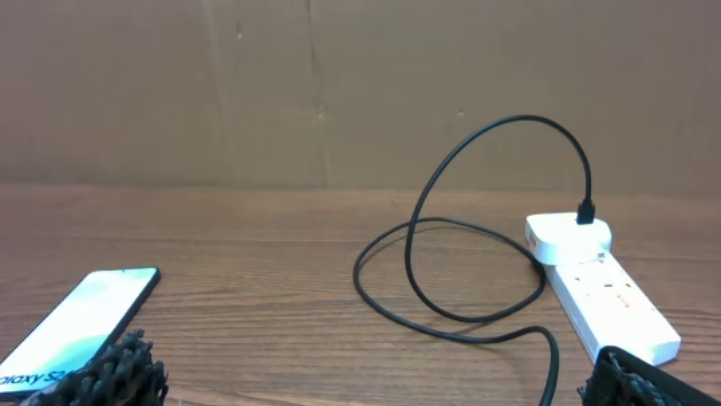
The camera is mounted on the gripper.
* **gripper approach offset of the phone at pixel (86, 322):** 229 mm
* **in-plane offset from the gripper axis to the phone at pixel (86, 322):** left: 262 mm, down: 178 mm
